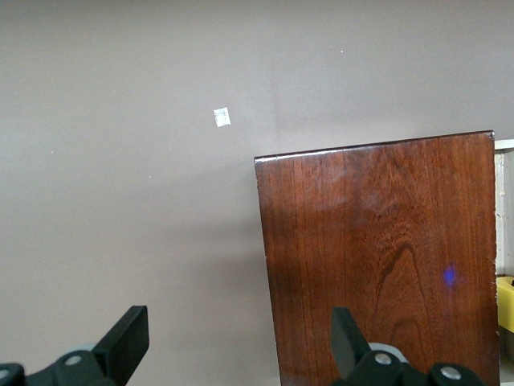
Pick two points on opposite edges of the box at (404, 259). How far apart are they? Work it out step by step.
Physical size ≈ 25.3 cm
Edges: (266, 263), (494, 258)
Size in the image = √((494 − 266)² + (263 − 258)²) = 228 px
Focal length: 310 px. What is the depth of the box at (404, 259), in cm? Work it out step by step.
Distance = focal length × physical size ÷ size in the image = 310 × 25.3 ÷ 228 = 34.4 cm
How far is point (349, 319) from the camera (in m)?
0.132
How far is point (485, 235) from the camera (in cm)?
33.8
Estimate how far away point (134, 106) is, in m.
0.539
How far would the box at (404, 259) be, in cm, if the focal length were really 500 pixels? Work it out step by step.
Distance = focal length × physical size ÷ size in the image = 500 × 25.3 ÷ 228 = 55.5 cm
